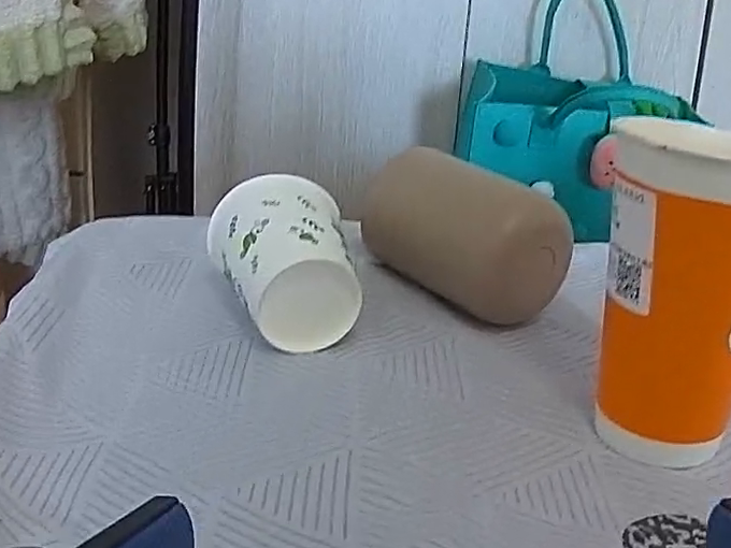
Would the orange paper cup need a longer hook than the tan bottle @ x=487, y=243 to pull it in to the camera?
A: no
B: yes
A
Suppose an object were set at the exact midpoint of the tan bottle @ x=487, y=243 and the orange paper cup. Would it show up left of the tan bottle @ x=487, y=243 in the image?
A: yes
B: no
B
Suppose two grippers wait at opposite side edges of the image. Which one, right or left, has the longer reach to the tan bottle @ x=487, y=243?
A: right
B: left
B
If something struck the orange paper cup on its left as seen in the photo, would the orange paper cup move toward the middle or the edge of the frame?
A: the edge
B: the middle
A
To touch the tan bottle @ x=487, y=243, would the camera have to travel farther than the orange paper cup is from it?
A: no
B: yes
B
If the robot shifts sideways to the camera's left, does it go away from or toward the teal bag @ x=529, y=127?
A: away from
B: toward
A
